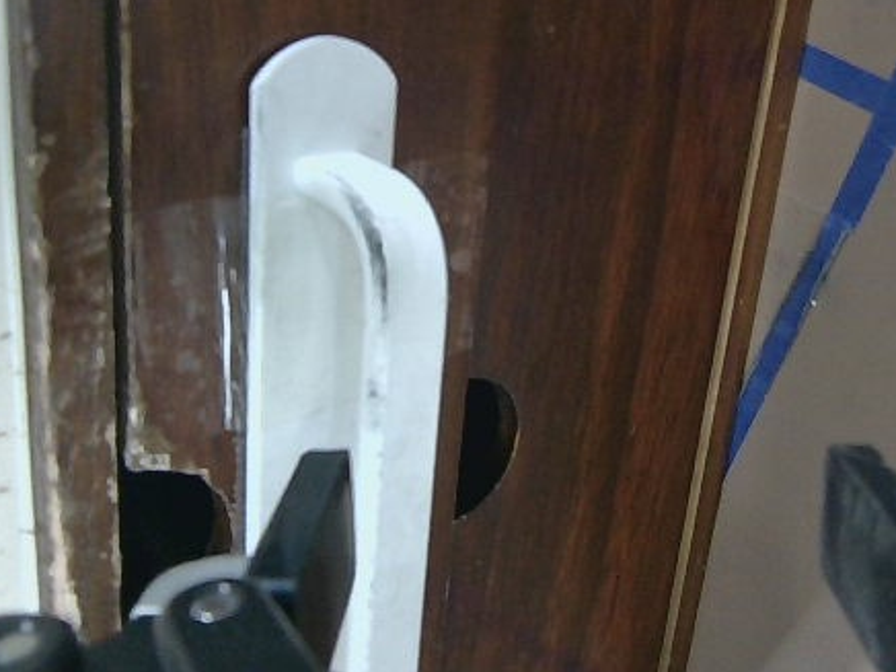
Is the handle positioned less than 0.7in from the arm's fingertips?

no

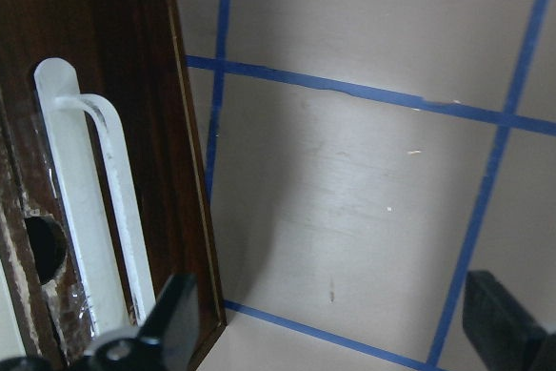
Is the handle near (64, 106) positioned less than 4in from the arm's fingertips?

no

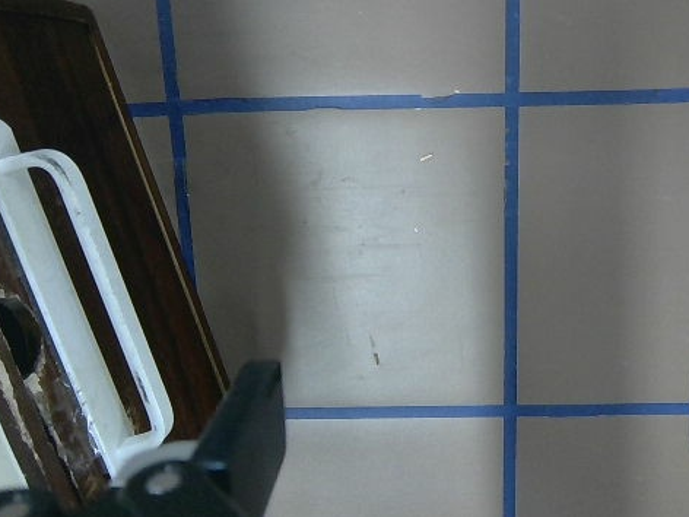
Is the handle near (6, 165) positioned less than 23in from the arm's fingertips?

yes

